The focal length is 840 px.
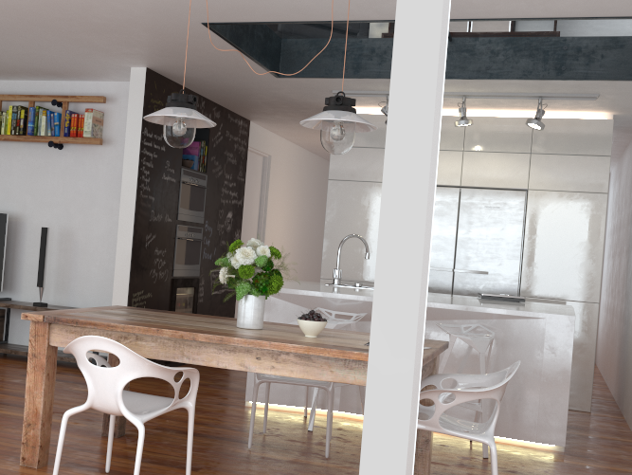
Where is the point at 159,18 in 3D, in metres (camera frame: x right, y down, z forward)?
(-0.97, -1.36, 5.18)

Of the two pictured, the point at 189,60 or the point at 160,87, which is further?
the point at 160,87

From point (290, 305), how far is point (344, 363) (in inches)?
92.7

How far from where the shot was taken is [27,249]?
7.50 m

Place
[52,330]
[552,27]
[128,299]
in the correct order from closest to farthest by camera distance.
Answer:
[52,330], [552,27], [128,299]

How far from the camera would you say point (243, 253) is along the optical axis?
159 inches

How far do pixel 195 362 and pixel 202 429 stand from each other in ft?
4.92

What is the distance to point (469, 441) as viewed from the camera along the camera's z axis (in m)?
5.49

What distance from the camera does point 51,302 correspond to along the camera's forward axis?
741 cm

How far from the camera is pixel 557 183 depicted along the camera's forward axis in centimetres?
727

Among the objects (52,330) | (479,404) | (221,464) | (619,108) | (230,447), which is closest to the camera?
(52,330)

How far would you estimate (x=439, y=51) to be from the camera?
1.58m

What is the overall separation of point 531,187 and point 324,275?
77.5 inches

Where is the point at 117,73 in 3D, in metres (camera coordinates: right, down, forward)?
(-1.67, -1.38, 6.97)

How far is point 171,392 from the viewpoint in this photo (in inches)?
246

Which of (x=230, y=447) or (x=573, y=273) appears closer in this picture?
(x=230, y=447)

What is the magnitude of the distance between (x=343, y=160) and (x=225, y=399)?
104 inches

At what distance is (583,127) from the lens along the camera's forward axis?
285 inches

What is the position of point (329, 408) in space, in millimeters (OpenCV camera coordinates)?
(72, 944, 4655)

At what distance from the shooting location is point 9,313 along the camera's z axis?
24.7ft

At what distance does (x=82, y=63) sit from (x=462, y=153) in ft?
10.9

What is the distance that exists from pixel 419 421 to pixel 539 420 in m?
1.90

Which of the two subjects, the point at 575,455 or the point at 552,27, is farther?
the point at 552,27
